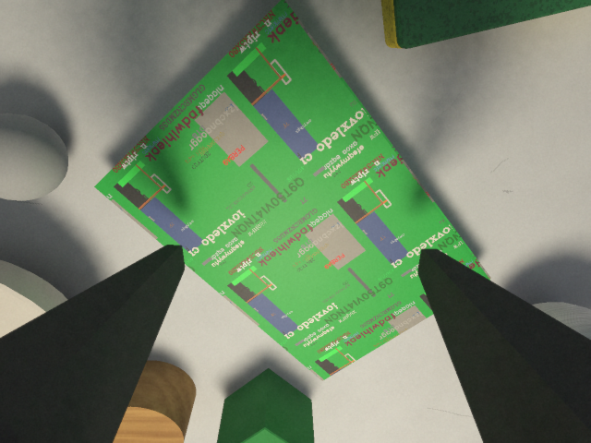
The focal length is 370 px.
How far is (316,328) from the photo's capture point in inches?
8.80

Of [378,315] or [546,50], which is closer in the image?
[546,50]

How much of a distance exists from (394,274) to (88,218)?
17.5 centimetres

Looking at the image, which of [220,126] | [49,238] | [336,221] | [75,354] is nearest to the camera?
[75,354]

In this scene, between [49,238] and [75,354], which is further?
[49,238]

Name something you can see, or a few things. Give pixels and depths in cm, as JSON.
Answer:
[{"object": "cylinder", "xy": [159, 406], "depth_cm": 22.9}, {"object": "cube", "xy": [267, 413], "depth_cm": 22.9}, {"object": "book", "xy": [289, 199], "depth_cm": 18.6}, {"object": "ball", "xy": [30, 158], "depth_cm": 15.8}]

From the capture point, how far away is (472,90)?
0.181 meters

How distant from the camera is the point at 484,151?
19.5 centimetres

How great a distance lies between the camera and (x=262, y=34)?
6.04 inches

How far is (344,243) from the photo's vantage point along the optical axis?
0.649ft

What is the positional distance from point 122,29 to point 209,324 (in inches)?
6.84

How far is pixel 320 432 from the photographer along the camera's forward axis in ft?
0.961

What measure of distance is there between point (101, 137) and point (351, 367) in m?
0.216

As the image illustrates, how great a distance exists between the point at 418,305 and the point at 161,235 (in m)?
0.151

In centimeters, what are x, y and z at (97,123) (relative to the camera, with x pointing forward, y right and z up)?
(18.5, -9.9, 4.9)

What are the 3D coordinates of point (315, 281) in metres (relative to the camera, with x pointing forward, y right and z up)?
(0.208, 0.011, -0.034)

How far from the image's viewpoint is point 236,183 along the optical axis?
182mm

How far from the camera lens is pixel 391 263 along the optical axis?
0.204m
